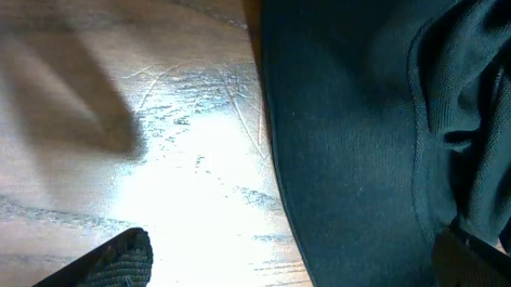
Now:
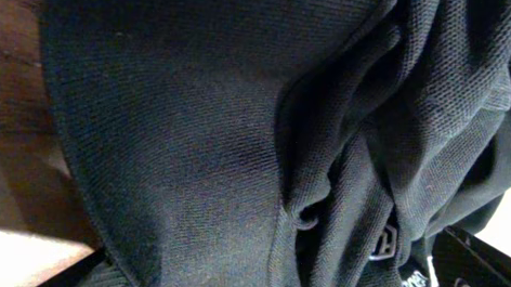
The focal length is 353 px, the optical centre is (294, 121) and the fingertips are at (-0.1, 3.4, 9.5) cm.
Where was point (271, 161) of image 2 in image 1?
[405, 95]
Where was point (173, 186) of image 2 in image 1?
[331, 117]
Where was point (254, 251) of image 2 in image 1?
[399, 173]
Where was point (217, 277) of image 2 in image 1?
[368, 192]
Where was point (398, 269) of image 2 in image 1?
out of view
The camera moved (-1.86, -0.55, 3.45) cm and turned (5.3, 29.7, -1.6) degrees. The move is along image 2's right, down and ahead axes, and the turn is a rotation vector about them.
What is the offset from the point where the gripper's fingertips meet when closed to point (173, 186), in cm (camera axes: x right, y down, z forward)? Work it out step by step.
Same point in image 1: (331, 117)
Lens distortion: small
Without the rotation = (331, 117) rotated by (-5.3, -29.7, 1.6) degrees = (138, 150)
Shift in y = 150 − 186 = -36 px
Pixels from centre = 150 − 121 = 29 px
Depth = (focal length × move down − pixels from centre × move ahead) ÷ shift = (353 × (-0.55) − 29 × 3.45) ÷ (-36) = (-194.15 − 100.05) ÷ (-36) = -294.2 ÷ (-36) = 8.2 cm
Right of the camera = (x − centre x) × depth ÷ focal length = (173 − 294) × 8.2 ÷ 353 = -2.8 cm
Down from the camera = (y − centre y) × depth ÷ focal length = (186 − 121) × 8.2 ÷ 353 = 1.5 cm
Offset = (right, down, depth) − fingertips = (-2.8, 1.5, 8.2) − (-0.1, 3.4, 9.5) = (-2.7, -1.9, -1.3) cm
Between the fingers? no
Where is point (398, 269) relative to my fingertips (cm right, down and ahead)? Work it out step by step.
Same point in image 1: out of view, so can't triangulate
Depth by eye ≈ 14.6 cm
Right of the camera = (x − centre x) × depth ÷ focal length = (398 − 294) × 14.6 ÷ 353 = 4.3 cm
Down from the camera = (y − centre y) × depth ÷ focal length = (269 − 121) × 14.6 ÷ 353 = 6.1 cm
Offset = (right, down, depth) − fingertips = (4.3, 6.1, 14.6) − (-0.1, 3.4, 9.5) = (4.4, 2.7, 5.1) cm
Between the fingers? no
